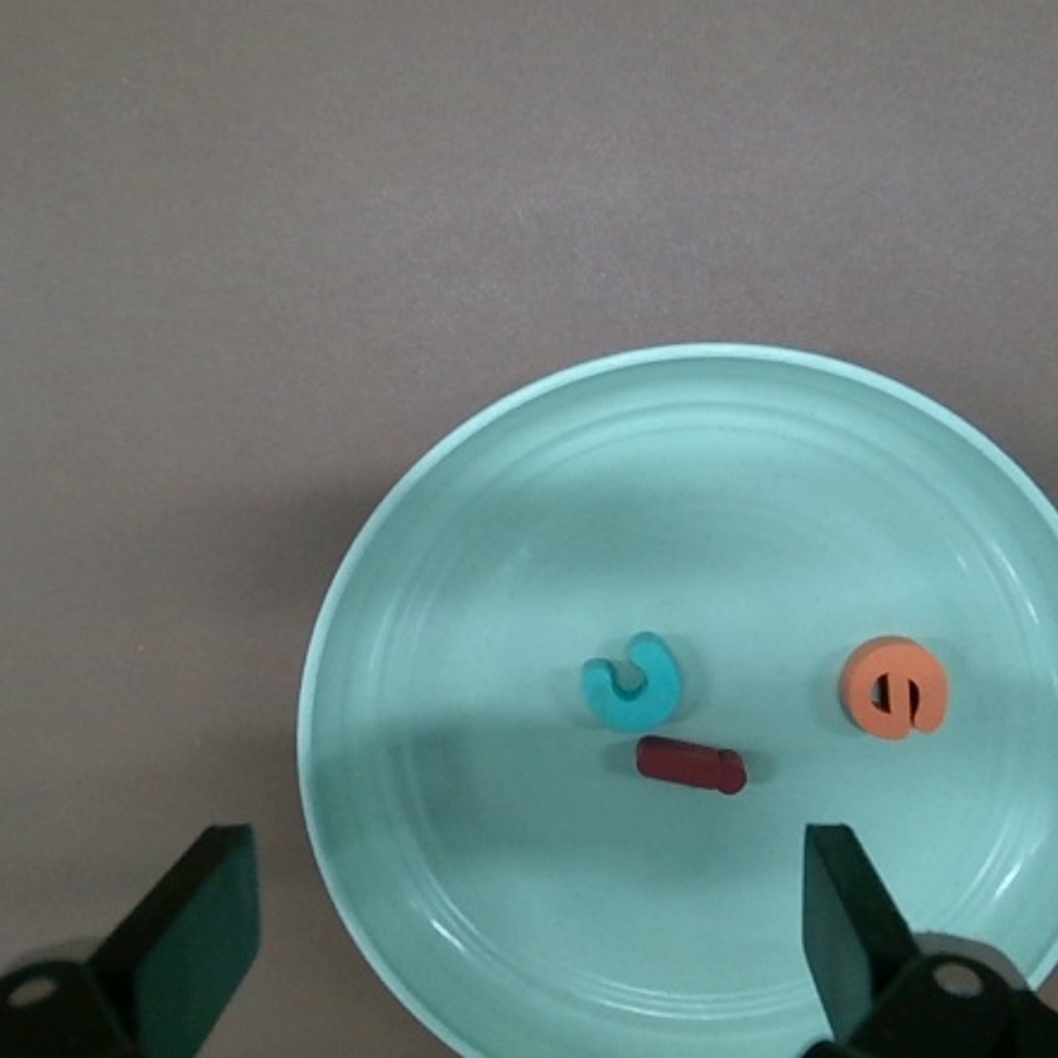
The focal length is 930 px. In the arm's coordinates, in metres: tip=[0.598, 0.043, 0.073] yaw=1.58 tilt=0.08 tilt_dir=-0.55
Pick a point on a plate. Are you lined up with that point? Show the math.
Plate: pixel (771, 508)
Going straight down, the gripper lands at: (564, 686)
Gap right in the image ≈ 0.053 m
Gap up in the image ≈ 0.047 m
Image right, in the arm's axes = (cos(yaw), sin(yaw)) = (cos(1.58), sin(1.58)) = (-0.009, 1.000)
Image up, in the arm's axes = (-sin(yaw), cos(yaw)) = (-1.000, -0.009)
Move = gap right × image right + gap up × image up = 0.053 × (-0.009, 1.000) + 0.047 × (-1.000, -0.009) = (-0.047, 0.053) m
New position = tip + move = (0.598, 0.043) + (-0.047, 0.053) = (0.551, 0.096) m
Length of the move = √((-0.047)² + 0.053²) = 0.071 m
Lined up (within 0.02 m)? 0.071 ≥ 0.02, so no
